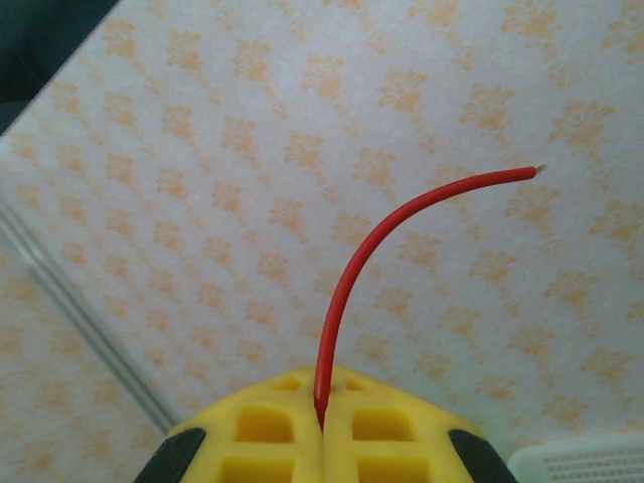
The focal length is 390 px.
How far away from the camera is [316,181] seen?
523 millimetres

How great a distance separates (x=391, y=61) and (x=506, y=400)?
49.6cm

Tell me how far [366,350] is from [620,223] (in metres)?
0.372

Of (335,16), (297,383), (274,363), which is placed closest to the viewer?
(297,383)

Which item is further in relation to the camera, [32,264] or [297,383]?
[32,264]

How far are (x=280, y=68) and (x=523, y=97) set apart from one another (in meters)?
0.278

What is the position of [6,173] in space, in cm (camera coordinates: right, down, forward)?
(-56.4, -11.4, 68.7)

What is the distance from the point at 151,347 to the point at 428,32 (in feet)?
2.350

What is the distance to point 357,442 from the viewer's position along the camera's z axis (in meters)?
0.061

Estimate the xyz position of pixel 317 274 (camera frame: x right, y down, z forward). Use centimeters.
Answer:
(-1.3, 5.3, 58.2)

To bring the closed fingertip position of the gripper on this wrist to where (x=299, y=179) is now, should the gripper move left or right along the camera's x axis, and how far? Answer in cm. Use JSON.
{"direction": "left", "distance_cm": 3.6}

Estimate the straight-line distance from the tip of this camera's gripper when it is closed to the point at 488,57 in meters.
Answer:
0.421

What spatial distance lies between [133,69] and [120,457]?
685 mm

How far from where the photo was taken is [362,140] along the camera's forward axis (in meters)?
0.482

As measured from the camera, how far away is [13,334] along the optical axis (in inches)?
26.55

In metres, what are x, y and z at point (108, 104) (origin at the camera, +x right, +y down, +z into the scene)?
(-0.318, -0.196, 0.569)

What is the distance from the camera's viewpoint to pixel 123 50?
527 mm

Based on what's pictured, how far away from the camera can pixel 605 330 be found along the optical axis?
1.599 ft

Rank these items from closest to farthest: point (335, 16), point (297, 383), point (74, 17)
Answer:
point (297, 383) < point (335, 16) < point (74, 17)

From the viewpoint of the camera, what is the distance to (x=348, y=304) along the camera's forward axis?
58.7 cm

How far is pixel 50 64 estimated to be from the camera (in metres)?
2.471

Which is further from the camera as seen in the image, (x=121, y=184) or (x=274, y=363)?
(x=274, y=363)

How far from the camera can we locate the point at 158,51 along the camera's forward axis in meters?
0.513

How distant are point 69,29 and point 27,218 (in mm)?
2258

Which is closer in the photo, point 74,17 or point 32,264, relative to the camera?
point 32,264

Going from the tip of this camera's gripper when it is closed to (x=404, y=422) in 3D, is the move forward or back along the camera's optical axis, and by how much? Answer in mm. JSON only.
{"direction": "back", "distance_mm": 23}

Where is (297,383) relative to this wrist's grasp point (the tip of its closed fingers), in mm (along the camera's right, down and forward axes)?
(-6, -5, -12)
